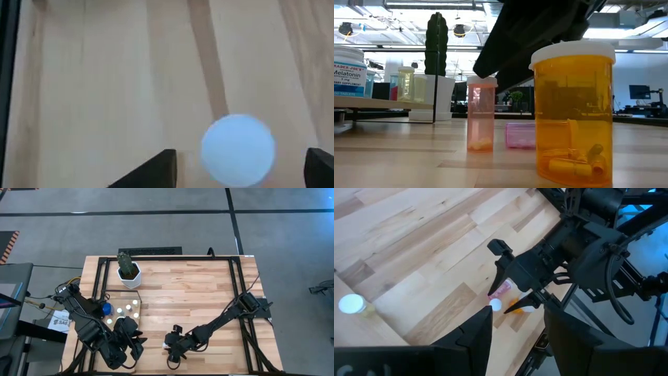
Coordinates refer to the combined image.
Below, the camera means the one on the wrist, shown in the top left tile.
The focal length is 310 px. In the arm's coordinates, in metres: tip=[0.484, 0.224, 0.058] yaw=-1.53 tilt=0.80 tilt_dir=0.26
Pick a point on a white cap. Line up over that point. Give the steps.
White cap: pixel (237, 151)
Where the gripper would land: (243, 163)
Error right in the image ≈ -0.002 m
Error up in the image ≈ 0.002 m
Image right, in the arm's axes = (cos(yaw), sin(yaw)) = (cos(-1.53), sin(-1.53)) = (0.041, -0.999)
Image up, in the arm's axes = (-sin(yaw), cos(yaw)) = (0.999, 0.041)
Move = error right × image right + error up × image up = -0.002 × (0.041, -0.999) + 0.002 × (0.999, 0.041) = (0.002, 0.002) m
Target = tip + move = (0.484, 0.224) + (0.002, 0.002) = (0.486, 0.226) m
Length of the move = √(0.002² + 0.002²) = 0.003 m
Lined up to begin with (within 0.02 m)? 0.003 < 0.02, so yes
